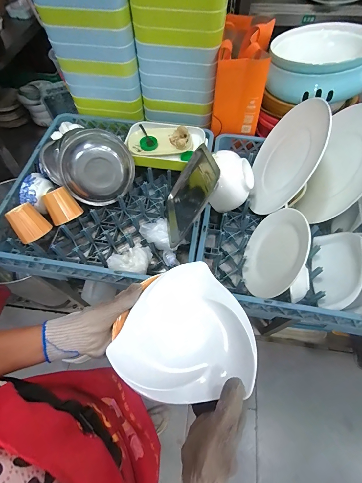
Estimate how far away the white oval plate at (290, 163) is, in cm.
59.7
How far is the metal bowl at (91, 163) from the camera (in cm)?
63.4
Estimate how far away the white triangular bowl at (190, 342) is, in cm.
35.0
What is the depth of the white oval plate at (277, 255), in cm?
53.0
